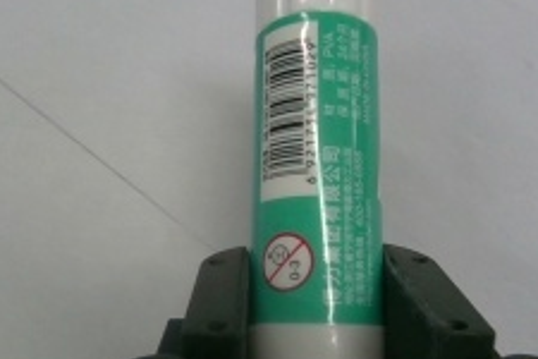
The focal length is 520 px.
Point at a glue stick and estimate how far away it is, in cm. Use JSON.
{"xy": [319, 324], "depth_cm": 7.5}
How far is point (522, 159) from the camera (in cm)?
14.1
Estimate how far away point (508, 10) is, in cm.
14.9
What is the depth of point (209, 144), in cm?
14.9
